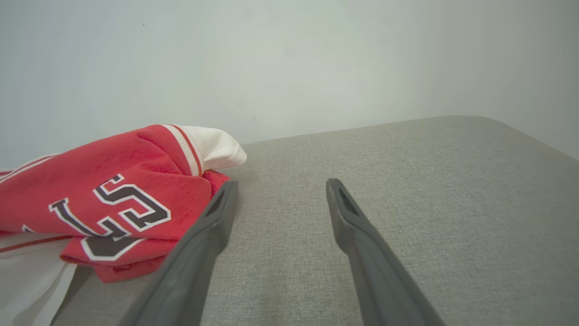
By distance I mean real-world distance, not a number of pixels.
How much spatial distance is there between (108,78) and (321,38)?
522 millimetres

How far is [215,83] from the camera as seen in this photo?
1.711 feet

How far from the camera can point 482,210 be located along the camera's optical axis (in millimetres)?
199

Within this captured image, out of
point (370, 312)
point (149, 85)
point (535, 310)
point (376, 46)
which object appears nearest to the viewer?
point (370, 312)

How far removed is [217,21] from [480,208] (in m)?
0.555

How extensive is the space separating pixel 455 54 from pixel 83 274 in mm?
718

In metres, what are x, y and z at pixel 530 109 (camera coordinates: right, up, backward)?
(0.580, 0.172, -0.511)

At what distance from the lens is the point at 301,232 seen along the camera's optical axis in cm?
20.9

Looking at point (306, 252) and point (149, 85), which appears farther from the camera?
point (149, 85)

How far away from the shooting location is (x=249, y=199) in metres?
0.260

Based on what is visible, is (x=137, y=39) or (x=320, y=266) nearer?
(x=320, y=266)

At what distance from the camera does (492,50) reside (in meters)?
0.456

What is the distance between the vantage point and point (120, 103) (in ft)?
1.820

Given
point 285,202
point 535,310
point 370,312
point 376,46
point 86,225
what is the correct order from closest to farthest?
point 370,312, point 535,310, point 86,225, point 285,202, point 376,46

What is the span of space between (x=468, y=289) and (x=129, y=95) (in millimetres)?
725

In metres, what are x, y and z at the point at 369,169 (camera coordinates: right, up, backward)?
(0.097, 0.014, -0.277)

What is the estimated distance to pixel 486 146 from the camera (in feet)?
0.956

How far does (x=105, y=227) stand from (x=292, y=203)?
166 mm

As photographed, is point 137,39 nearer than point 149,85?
Yes

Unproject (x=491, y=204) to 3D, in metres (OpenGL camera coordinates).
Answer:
(0.189, -0.023, -0.204)

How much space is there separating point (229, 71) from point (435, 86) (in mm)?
478

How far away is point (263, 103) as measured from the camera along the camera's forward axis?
0.541 meters

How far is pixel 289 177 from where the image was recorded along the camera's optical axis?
0.935ft
